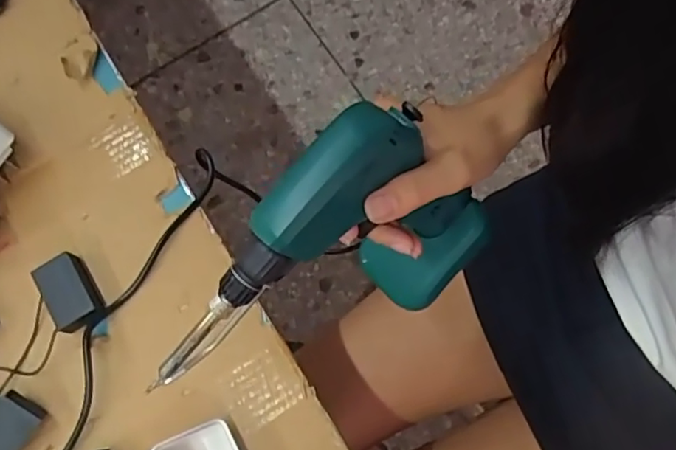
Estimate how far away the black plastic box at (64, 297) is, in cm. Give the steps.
Endpoints: (55, 256), (90, 327)
Physical span ≈ 5.5 cm
Span in the image = √((90 − 55)² + (327 − 256)²) = 79 px
Focal length ≈ 590 px
Distance from the camera = focal length × physical span ÷ span in the image = 590 × 5.5 ÷ 79 = 41.1 cm
